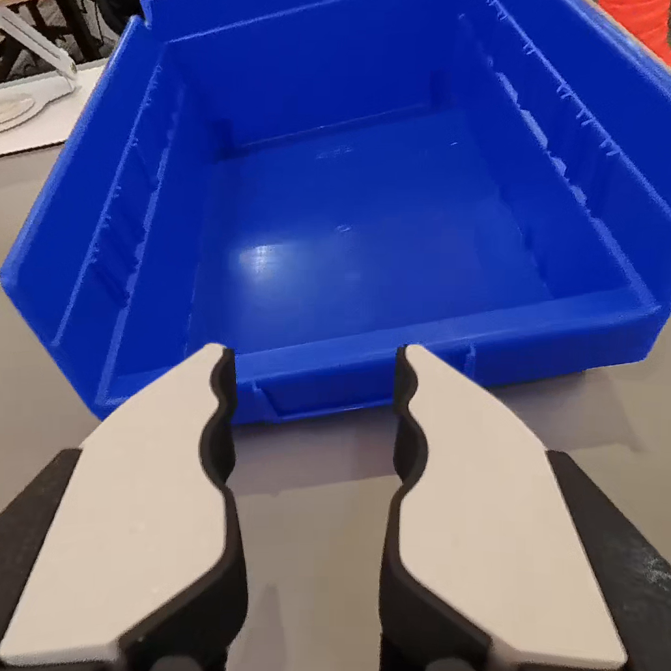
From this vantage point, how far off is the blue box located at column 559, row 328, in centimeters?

17.8

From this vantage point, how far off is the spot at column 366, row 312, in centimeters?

27.0

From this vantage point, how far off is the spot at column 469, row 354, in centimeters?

18.1

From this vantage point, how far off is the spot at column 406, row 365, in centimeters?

11.9

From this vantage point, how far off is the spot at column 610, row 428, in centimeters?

20.4

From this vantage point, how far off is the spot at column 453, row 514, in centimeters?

7.8

